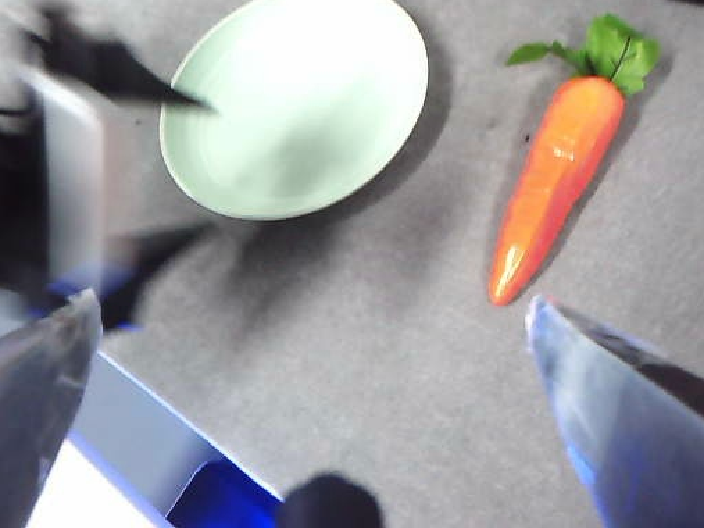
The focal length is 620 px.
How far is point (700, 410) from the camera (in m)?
0.087
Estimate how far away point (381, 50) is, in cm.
45.4
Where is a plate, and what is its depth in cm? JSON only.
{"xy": [313, 75], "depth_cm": 47.4}
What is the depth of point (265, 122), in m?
0.467
